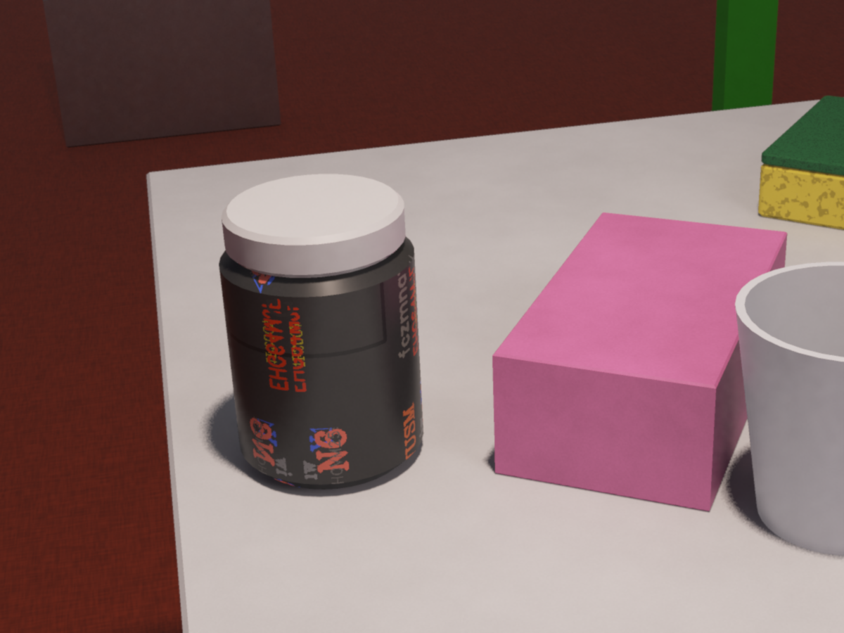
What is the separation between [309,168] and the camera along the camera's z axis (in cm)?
84.1

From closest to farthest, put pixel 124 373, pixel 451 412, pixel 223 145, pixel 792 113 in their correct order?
pixel 451 412
pixel 792 113
pixel 124 373
pixel 223 145

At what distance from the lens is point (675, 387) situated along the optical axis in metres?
0.486

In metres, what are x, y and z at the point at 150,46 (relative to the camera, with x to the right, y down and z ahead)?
(-0.536, -0.534, 2.832)

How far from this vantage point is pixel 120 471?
69.26 inches

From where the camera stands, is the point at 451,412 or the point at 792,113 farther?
the point at 792,113

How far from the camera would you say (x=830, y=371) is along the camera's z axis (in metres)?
0.438

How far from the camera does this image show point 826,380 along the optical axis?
440 mm

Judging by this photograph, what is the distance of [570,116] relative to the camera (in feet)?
9.600

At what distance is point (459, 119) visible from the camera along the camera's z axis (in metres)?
2.941

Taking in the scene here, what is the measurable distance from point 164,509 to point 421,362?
1.125m

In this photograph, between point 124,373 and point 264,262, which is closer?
point 264,262

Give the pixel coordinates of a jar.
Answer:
(322, 329)

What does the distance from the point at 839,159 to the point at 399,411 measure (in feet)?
1.023

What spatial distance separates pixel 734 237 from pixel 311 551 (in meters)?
0.226

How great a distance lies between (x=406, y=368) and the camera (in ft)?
1.701

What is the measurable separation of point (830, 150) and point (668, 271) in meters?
0.206

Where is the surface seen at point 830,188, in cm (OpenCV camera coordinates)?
(20.4, -6.4, 71.6)
